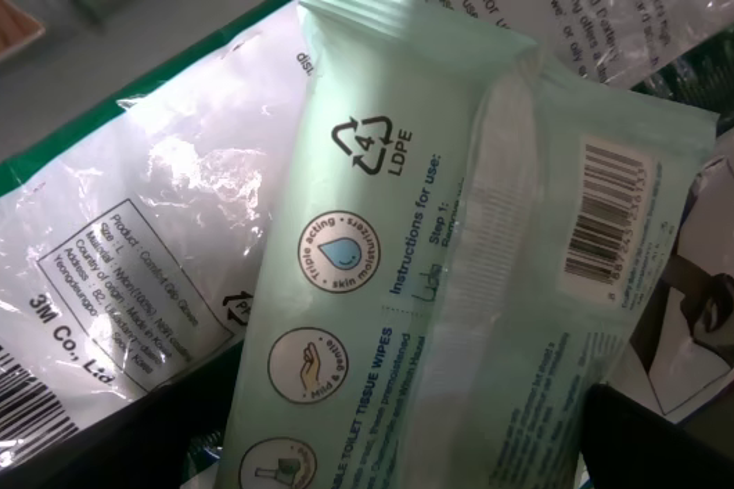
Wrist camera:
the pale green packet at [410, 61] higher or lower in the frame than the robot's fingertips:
higher
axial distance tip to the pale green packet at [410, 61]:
1.4 cm
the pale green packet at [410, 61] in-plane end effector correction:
0.6 cm right, then 6.7 cm up
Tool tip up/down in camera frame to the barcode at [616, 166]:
up
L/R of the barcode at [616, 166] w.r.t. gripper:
right
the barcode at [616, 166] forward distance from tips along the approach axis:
1.2 cm
